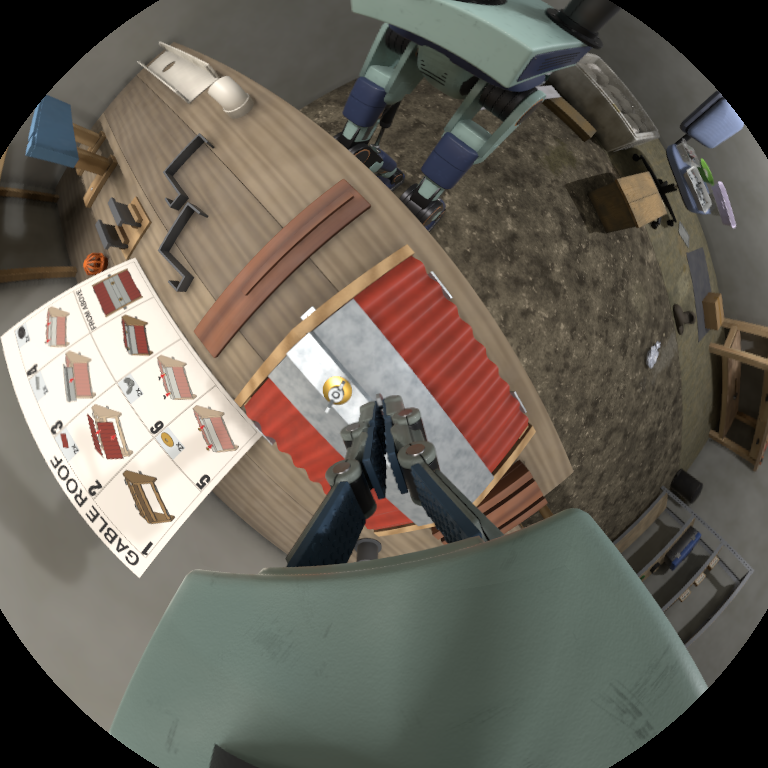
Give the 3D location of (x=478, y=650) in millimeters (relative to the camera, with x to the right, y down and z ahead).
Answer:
(12, 35, 21)

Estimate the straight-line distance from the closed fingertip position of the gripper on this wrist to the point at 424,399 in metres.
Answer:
0.131

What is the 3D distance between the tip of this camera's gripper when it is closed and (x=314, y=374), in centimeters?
11.0

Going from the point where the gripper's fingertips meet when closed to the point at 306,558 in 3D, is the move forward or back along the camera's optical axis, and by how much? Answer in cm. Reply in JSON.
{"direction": "back", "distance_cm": 10.0}

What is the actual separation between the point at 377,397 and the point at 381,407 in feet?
0.044

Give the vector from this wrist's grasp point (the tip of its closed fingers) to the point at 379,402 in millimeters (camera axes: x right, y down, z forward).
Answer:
(-4, -15, 8)

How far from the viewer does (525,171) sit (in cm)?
90.0

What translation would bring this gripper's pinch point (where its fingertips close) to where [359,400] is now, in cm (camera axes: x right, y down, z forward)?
(-2.4, -1.1, 8.7)

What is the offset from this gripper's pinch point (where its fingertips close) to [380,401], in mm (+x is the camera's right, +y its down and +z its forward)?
(-3, -15, 7)

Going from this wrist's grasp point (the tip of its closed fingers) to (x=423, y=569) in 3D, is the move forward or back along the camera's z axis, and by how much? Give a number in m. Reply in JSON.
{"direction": "back", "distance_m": 0.131}

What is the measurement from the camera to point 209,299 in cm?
33.8

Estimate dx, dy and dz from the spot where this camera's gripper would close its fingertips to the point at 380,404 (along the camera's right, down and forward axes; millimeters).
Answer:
(-3, -13, 8)

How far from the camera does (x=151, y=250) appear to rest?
1.005 feet

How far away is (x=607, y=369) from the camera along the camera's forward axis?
1183 millimetres

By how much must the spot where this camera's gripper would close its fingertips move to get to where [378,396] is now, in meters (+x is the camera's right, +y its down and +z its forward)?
(-0.004, -0.019, 0.009)

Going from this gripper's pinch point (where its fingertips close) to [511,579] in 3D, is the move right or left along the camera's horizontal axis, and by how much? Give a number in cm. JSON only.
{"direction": "right", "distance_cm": 1.9}

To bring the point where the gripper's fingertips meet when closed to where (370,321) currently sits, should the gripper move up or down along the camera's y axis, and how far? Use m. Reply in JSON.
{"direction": "up", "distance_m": 0.091}

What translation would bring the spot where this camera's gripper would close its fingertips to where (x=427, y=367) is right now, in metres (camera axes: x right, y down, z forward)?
(0.047, -0.045, 0.126)
